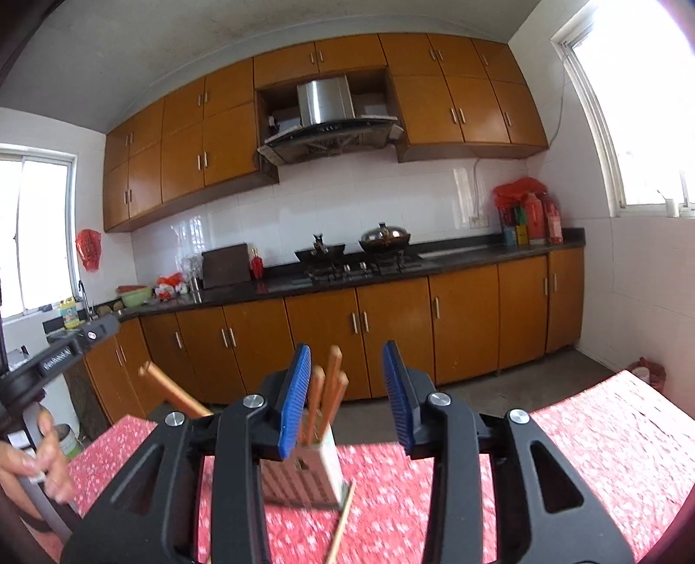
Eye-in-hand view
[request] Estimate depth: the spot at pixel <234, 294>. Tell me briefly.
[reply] Approximately 1.54 m.
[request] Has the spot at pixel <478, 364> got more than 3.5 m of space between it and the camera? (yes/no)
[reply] no
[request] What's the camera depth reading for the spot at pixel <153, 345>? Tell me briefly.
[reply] Close to 1.53 m.
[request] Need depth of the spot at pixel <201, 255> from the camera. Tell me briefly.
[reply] Its depth is about 1.93 m.
